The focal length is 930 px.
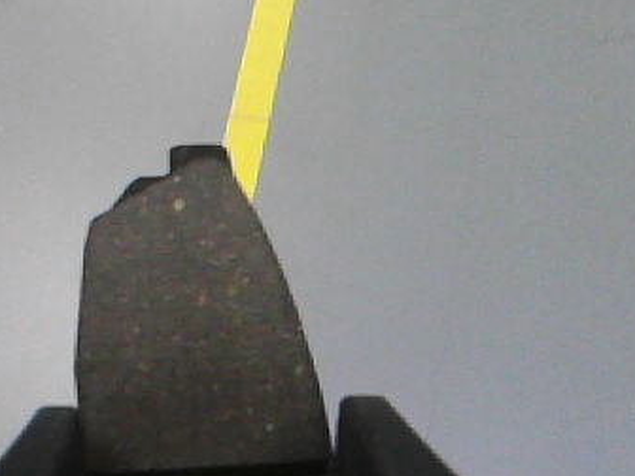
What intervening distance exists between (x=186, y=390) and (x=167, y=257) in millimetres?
19

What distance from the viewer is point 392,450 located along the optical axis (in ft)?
0.336

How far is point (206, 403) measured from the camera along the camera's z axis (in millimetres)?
113

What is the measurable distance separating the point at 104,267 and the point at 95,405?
0.067ft

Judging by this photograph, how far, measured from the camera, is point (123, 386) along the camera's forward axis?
0.111 m

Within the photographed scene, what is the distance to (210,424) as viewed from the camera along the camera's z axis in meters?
0.112

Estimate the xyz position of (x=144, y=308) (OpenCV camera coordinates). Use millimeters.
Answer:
(-22, 9, 119)

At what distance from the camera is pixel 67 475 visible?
91mm

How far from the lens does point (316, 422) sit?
11.1 cm

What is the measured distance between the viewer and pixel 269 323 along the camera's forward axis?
12.0 cm

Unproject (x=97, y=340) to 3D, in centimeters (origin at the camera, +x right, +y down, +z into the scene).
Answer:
(-2.8, 1.3, 11.6)

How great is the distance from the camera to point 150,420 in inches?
4.31

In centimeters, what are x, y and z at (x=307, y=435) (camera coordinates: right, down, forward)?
(-0.1, 2.3, 11.0)

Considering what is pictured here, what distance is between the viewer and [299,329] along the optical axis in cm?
12.1
